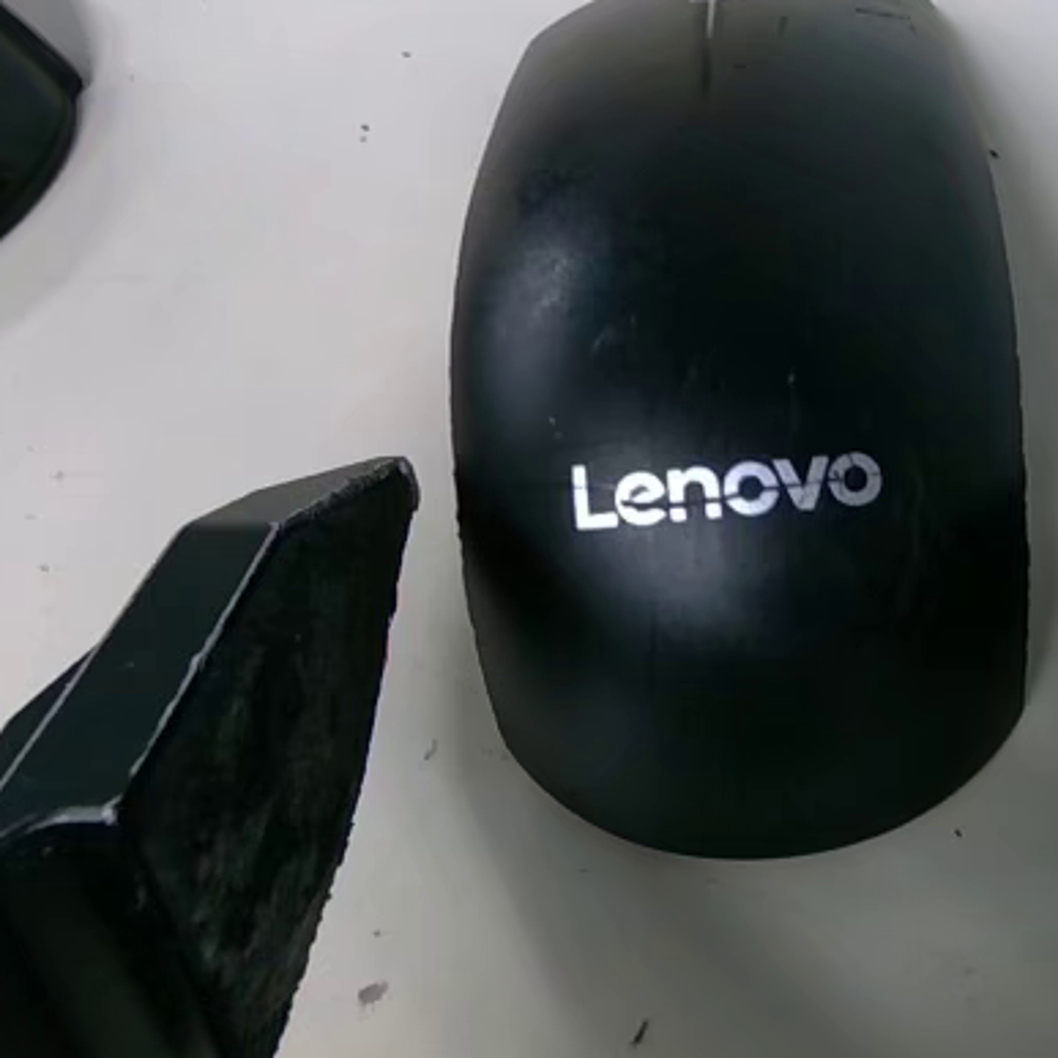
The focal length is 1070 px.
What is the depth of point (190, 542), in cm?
7.1
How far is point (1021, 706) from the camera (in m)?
0.097
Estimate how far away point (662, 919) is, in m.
0.093
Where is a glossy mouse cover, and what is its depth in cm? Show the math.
Pixel: (739, 375)
Opposite edges: (456, 427), (1018, 395)
Size in pixels = √((1018 - 456)² + (427 - 395)²) = 563 px
True size ≈ 5.2 cm
Distance from the camera = focal length · true size / size in pixels = 1070 · 5.2 / 563 = 9.9 cm
